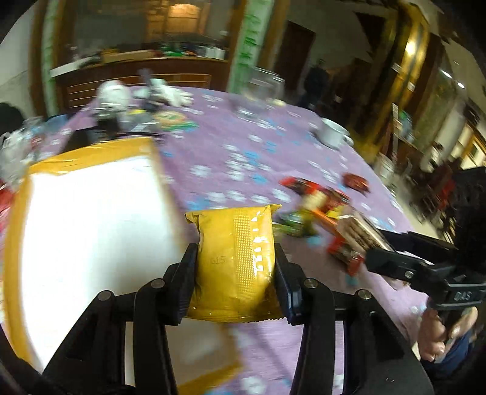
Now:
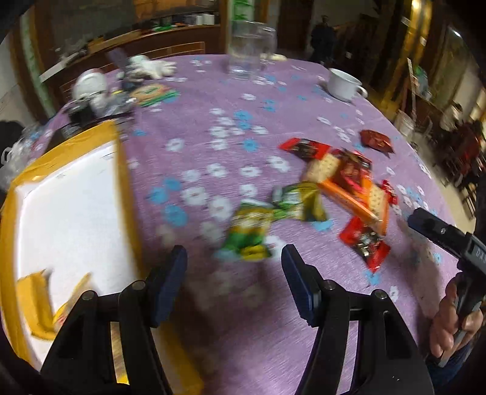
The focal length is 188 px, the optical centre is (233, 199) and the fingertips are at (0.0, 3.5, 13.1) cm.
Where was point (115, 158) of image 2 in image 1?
[150, 171]
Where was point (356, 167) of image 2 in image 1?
[338, 201]
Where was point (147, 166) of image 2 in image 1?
[181, 183]
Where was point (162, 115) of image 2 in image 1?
[185, 142]
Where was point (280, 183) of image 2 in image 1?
[281, 209]
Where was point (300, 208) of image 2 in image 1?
[297, 228]
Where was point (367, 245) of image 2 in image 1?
[348, 257]
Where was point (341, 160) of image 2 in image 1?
[327, 195]
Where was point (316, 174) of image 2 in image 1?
[308, 205]
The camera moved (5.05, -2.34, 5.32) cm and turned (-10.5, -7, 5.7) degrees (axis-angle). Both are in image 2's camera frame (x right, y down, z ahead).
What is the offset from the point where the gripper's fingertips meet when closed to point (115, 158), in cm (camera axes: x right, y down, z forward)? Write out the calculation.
Same point in image 1: (150, 171)
Lens distortion: too large to triangulate
Estimated depth: about 16.4 cm
Right of the camera: about -12.4 cm
Down from the camera: about -4.3 cm
Offset = (right, down, depth) - fingertips = (-12.4, -4.3, 16.4) - (0.0, 3.5, 13.1) = (-12.4, -7.8, 3.3) cm
Would closing now pinch that exact spot? no
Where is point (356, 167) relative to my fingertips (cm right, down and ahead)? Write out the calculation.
Same point in image 1: (338, 201)
Lens distortion: too large to triangulate
Estimated depth: about 18.6 cm
Right of the camera: about 14.5 cm
Down from the camera: about -3.8 cm
Offset = (right, down, depth) - fingertips = (14.5, -3.8, 18.6) - (0.0, 3.5, 13.1) = (14.5, -7.3, 5.5) cm
Would closing now pinch that exact spot? no
